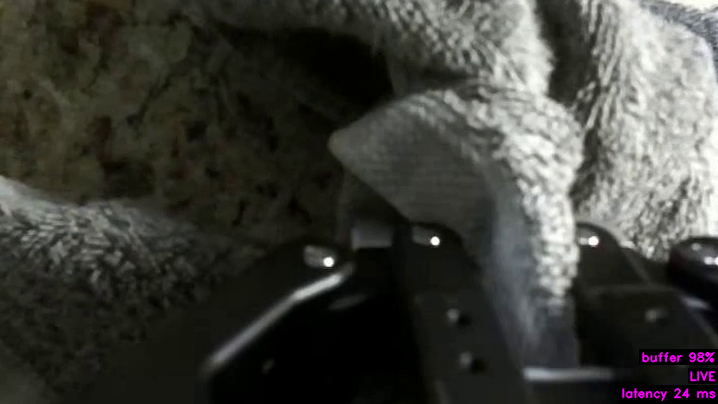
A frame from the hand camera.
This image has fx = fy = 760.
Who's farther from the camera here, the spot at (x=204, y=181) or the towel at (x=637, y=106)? the spot at (x=204, y=181)
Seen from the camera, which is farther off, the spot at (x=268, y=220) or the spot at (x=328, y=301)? the spot at (x=268, y=220)
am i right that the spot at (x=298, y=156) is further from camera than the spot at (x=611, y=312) yes
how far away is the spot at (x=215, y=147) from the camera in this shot 27.0 centimeters
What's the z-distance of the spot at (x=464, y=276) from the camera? 11.4 centimeters
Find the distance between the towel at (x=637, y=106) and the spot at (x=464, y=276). 5.3 centimeters
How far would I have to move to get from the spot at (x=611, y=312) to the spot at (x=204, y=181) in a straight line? 18.6 centimeters
